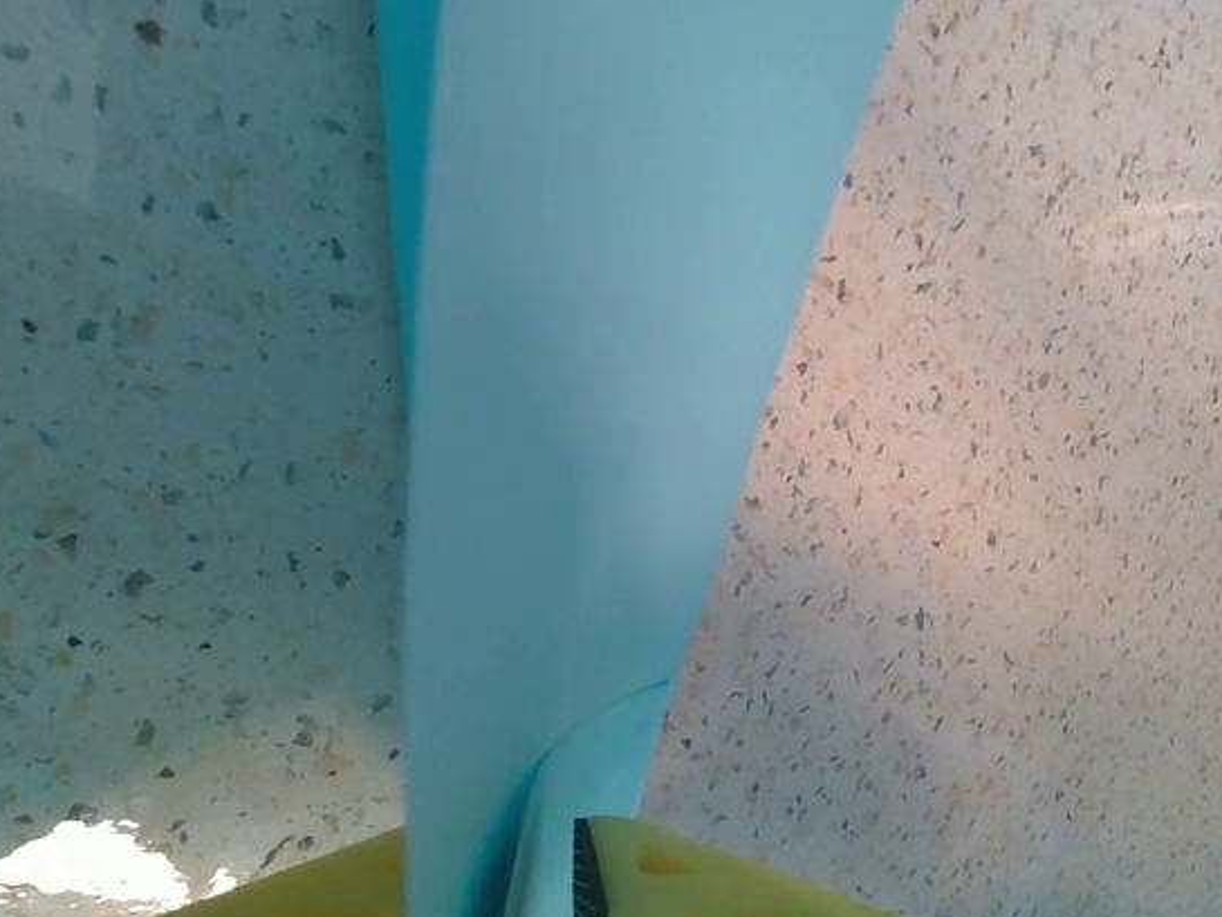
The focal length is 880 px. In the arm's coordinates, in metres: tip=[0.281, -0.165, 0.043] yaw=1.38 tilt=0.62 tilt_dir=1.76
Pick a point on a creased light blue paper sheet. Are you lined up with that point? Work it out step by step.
Creased light blue paper sheet: at (635, 164)
Where the gripper would land if lowered straight down: (399, 730)
Gap right in the image: about 0.036 m
Gap up in the image: about 0.075 m
Image right, in the arm's axes = (cos(yaw), sin(yaw)) = (cos(1.38), sin(1.38)) = (0.190, 0.982)
Image up, in the arm's axes = (-sin(yaw), cos(yaw)) = (-0.982, 0.190)
Move = gap right * image right + gap up * image up = 0.036 * (0.190, 0.982) + 0.075 * (-0.982, 0.190) = (-0.067, 0.050) m
Goal = tip + move = (0.281, -0.165) + (-0.067, 0.050) = (0.214, -0.115) m
Length of the move = sqrt((-0.067)^2 + 0.050^2) = 0.084 m
Lined up (within 0.02 m)? 0.084 >= 0.02, so no
